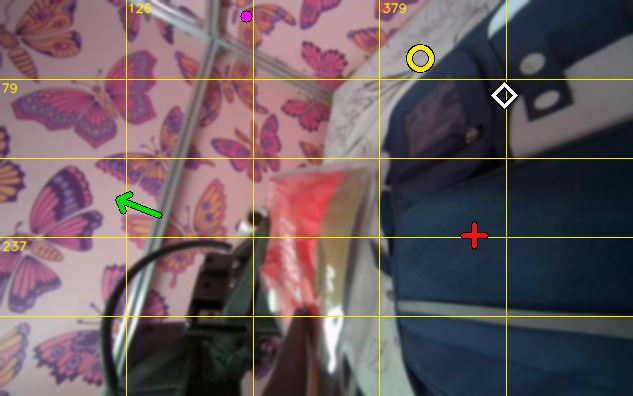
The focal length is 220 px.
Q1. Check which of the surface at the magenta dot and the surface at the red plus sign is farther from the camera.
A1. the surface at the magenta dot

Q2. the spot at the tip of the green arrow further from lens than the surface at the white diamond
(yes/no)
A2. yes

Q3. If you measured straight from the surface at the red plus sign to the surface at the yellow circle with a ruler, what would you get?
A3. 0.366 metres

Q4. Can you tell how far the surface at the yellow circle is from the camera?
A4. 0.424 metres

